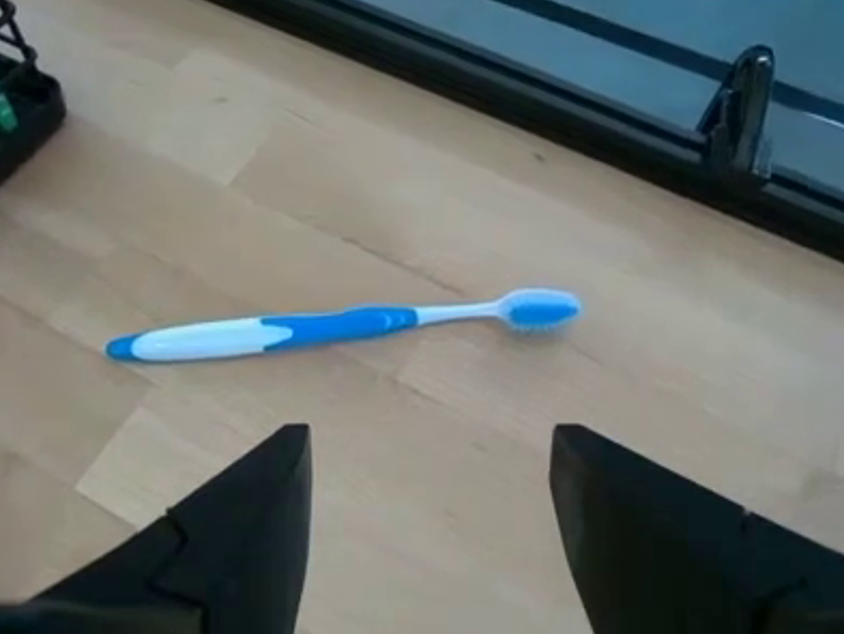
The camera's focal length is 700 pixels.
Measured left/right from the fingertips, the blue-and-white plastic toothbrush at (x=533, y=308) sits 50 mm to the right.
Only counting the approach direction, the blue-and-white plastic toothbrush is forward of the fingertip plane by 158 mm.
